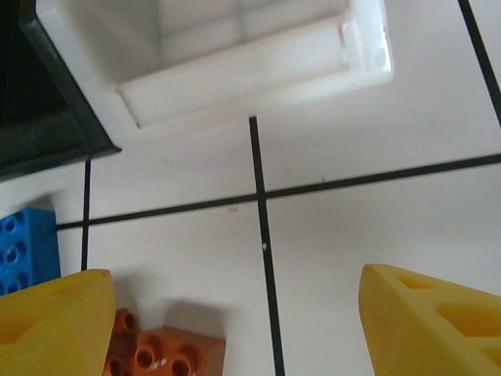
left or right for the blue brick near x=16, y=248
Going by the photo, left.
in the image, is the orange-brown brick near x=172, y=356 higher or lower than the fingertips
In the image, the orange-brown brick near x=172, y=356 appears lower than the fingertips.
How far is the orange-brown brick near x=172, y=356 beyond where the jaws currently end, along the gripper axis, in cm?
Close to 2.9 centimetres.
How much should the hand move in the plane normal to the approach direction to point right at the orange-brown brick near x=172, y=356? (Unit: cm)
It's 2.3 centimetres to the left and 6.8 centimetres down.
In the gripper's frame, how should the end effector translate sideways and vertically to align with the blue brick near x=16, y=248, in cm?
In the gripper frame, pointing the fingers straight at the blue brick near x=16, y=248 calls for a shift of 10.8 centimetres to the left and 6.0 centimetres down.
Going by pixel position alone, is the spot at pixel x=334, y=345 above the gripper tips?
No.
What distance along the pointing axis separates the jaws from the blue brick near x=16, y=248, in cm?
About 8.1 centimetres along the axis.
